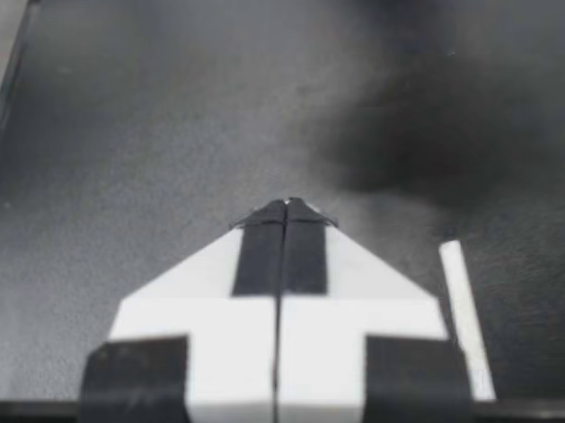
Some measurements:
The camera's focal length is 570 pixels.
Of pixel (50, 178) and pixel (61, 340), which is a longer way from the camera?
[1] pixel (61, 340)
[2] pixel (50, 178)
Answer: 2
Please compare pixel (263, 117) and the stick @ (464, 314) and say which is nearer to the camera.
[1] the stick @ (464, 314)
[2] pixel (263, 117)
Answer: 1
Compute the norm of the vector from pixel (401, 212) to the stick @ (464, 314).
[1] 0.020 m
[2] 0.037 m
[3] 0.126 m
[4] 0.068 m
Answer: 4
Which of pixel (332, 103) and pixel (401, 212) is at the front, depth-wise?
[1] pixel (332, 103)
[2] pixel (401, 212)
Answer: 2
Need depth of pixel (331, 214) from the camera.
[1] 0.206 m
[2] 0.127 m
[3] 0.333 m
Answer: 3
